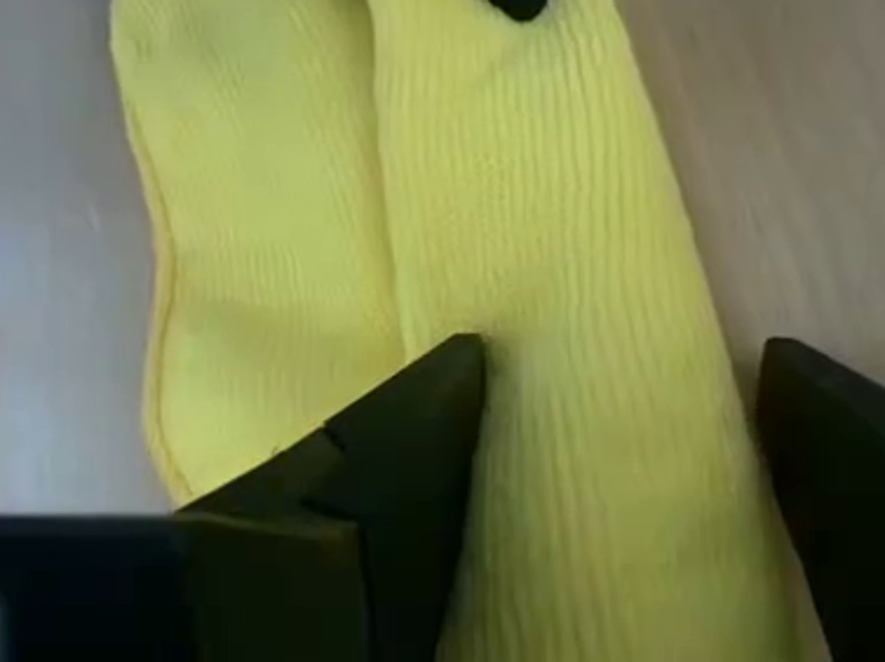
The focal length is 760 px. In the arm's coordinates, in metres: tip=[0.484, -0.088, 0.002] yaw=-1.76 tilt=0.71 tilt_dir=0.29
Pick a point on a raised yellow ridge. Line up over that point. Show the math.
Raised yellow ridge: at (592, 287)
Where the gripper would land: (624, 379)
Offset right in the image ≈ 0.000 m
Offset up in the image ≈ 0.010 m
Image right, in the arm's axes = (cos(yaw), sin(yaw)) = (cos(-1.76), sin(-1.76)) = (-0.188, -0.982)
Image up, in the arm's axes = (-sin(yaw), cos(yaw)) = (0.982, -0.188)
Move = offset right * image right + offset up * image up = 0.000 * (-0.188, -0.982) + 0.010 * (0.982, -0.188) = (0.010, -0.002) m
Target = tip + move = (0.484, -0.088) + (0.010, -0.002) = (0.494, -0.090) m
Distance to move = sqrt(0.010^2 + (-0.002)^2) = 0.010 m
Lined up before moving (within 0.02 m)? 0.010 < 0.02, so yes
